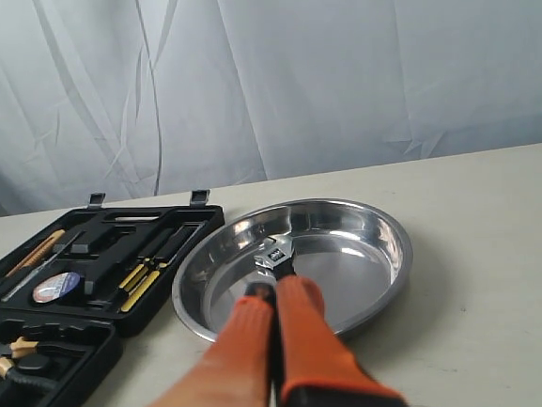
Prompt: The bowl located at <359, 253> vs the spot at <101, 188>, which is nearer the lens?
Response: Closer: the bowl located at <359, 253>

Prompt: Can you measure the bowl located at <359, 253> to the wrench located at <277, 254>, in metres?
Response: Approximately 0.093 m.

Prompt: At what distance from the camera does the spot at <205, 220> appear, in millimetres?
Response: I'd say 647 mm.

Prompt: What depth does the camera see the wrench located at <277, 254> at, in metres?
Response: Looks like 0.534 m.

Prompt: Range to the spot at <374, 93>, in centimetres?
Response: The camera is 70.2 cm from the spot at <374, 93>.

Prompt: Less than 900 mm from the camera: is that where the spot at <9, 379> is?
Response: Yes

